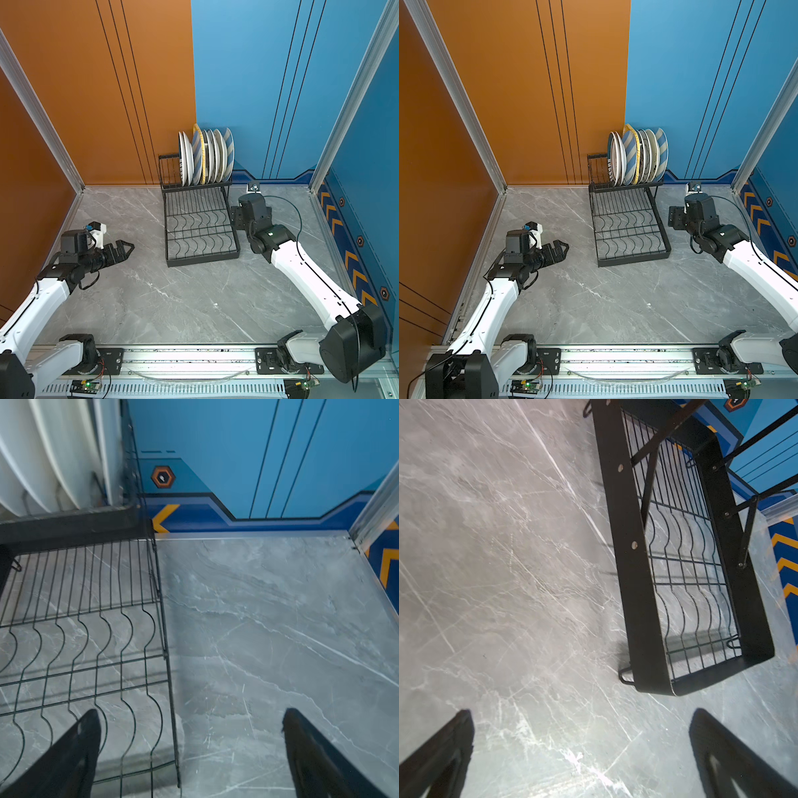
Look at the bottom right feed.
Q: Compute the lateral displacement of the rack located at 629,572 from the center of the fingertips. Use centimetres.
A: 5.5 centimetres right
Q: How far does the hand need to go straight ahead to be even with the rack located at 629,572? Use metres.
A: 0.181 metres
